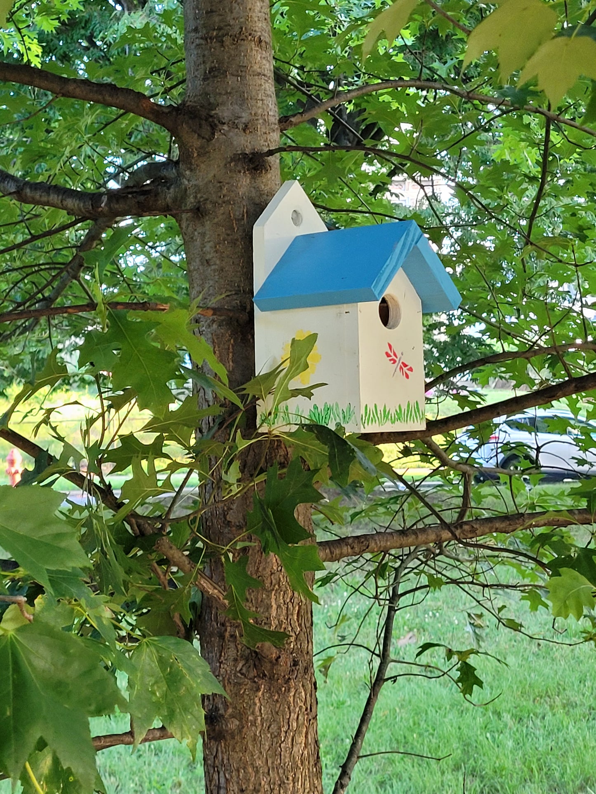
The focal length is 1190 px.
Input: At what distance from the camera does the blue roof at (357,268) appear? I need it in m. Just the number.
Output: 1.251
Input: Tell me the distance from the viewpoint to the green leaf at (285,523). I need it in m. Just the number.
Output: 1.089
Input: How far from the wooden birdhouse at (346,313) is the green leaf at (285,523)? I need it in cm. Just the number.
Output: 28.0
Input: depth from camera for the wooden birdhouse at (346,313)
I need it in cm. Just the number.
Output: 126.7
